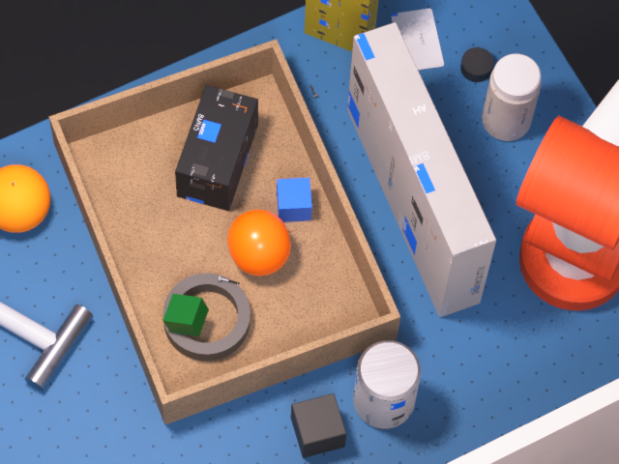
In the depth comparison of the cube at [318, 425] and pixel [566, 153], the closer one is pixel [566, 153].
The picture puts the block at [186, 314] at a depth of 2.62 m.
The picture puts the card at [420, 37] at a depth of 2.85 m.
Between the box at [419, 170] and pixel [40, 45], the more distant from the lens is pixel [40, 45].
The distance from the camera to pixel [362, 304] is 2.70 m.
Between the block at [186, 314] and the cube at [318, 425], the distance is 0.21 m.
